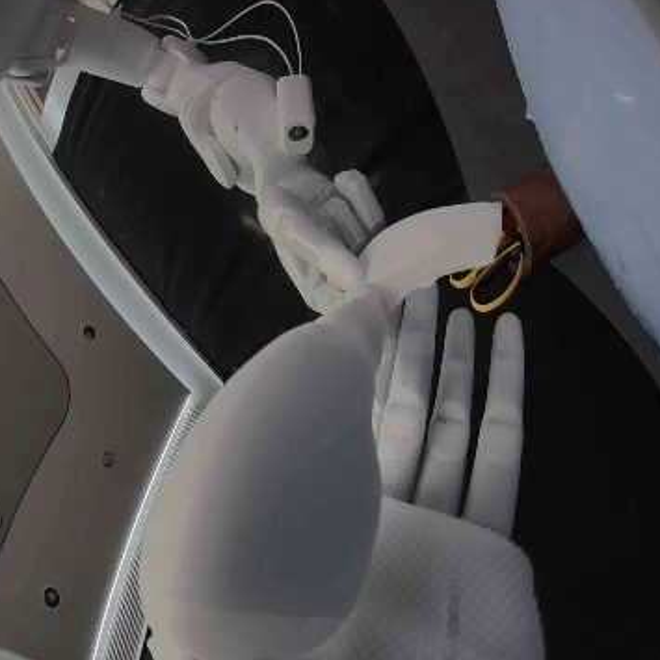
Operator: How much is the distance from the surface at (521, 198) to the surface at (504, 173)? Use centimetres.
Robot: 22.5
Operator: The surface at (251, 307) is how far from the surface at (160, 456)? Use centimetres.
Robot: 83.7
Operator: Which lies at the greater depth: the surface at (194, 290) or the surface at (521, 198)?
Robot: surface at (194, 290)
Operator: How far into the scene is the surface at (251, 307), counting from the camera? Use centimetres.
Robot: 135.0
Operator: How far back is the surface at (131, 341) relative to the surface at (504, 173), as seen by the camera? Use centimetres.
Robot: 78.4
Operator: how much behind the surface at (114, 521) is the surface at (160, 456)
Use centimetres.
Robot: 32.8
